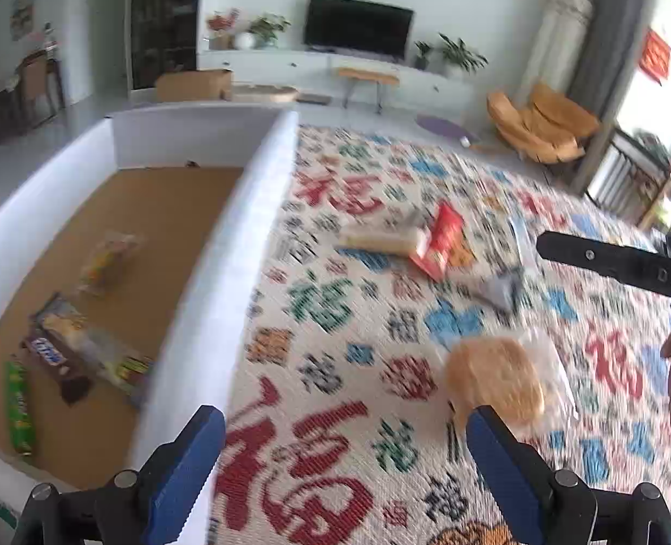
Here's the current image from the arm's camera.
(1) The spot at column 519, row 273 from the spot at column 433, row 412, distance? Measure in centimeters.
Solution: Approximately 17.7cm.
(2) Please compute the straight-line distance between the spot at column 448, row 266 and the spot at column 371, row 64. Measure in centimeters.
Solution: Approximately 265.0cm.
(3) Farther one, the spot at column 475, row 511 or the spot at column 371, row 64?
Solution: The spot at column 371, row 64.
(4) Less than 16cm from the camera: is that where the spot at column 519, row 273 is?
Solution: No.
